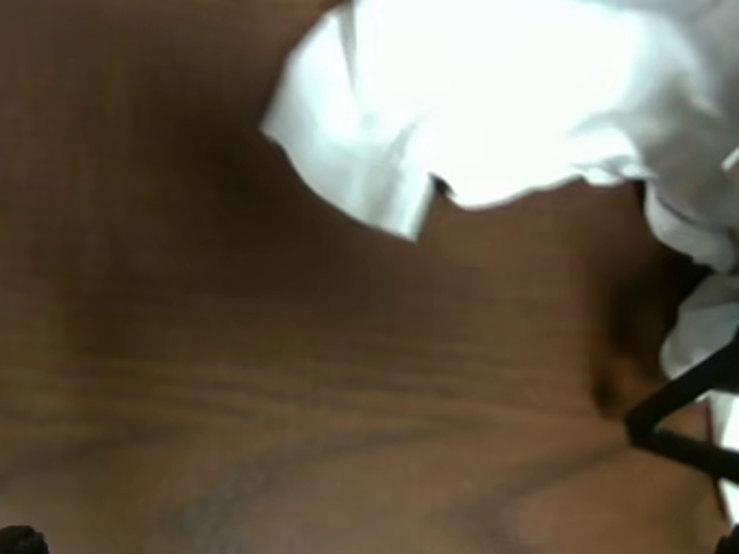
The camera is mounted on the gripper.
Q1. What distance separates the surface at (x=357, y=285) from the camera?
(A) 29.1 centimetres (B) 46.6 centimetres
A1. (A)

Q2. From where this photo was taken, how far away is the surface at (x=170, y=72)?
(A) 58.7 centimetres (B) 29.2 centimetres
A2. (B)

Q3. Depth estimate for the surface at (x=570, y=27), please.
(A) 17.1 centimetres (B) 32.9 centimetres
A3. (B)

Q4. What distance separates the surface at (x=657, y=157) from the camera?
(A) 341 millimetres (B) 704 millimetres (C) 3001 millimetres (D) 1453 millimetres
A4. (A)

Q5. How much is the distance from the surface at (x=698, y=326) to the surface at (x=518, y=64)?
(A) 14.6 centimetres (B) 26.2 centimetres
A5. (A)

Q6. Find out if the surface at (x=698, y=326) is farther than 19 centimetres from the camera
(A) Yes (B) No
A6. (A)

